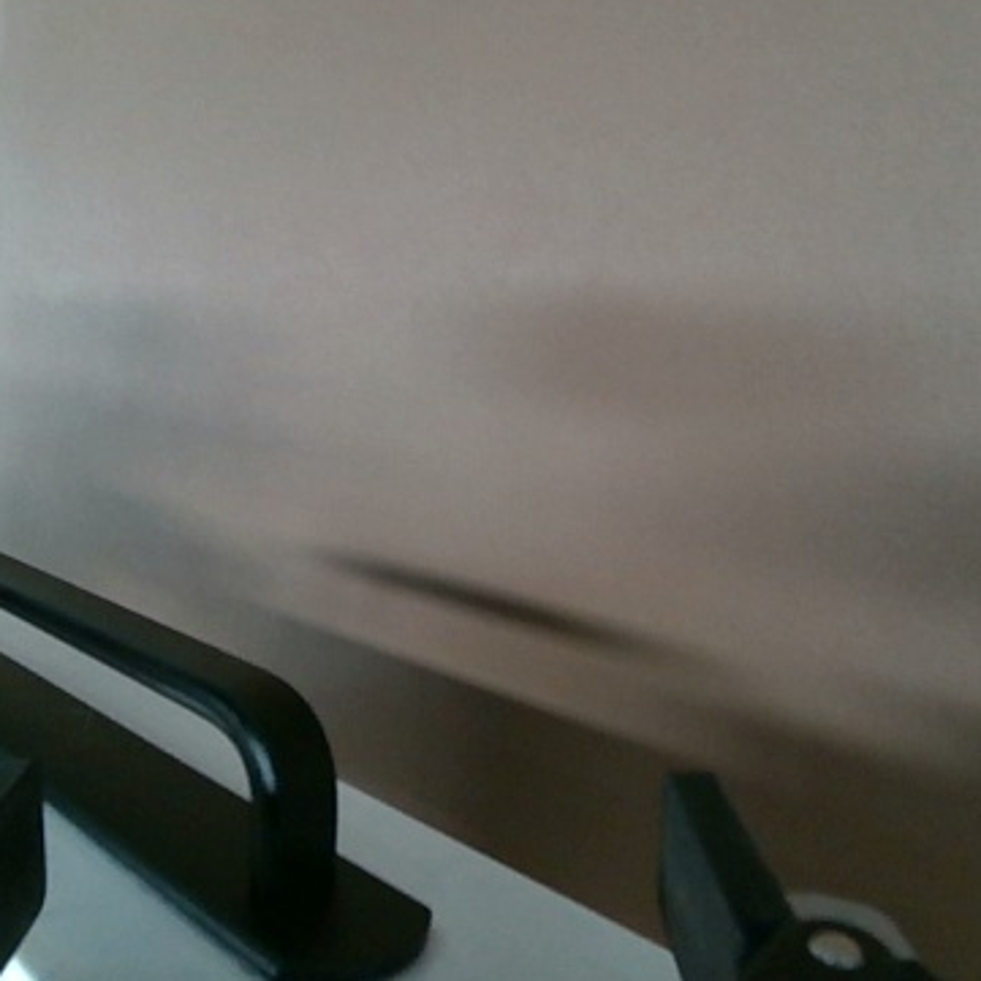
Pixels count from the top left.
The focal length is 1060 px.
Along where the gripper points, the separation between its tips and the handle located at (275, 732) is 1.5 cm.
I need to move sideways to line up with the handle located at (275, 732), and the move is 1.5 cm left.
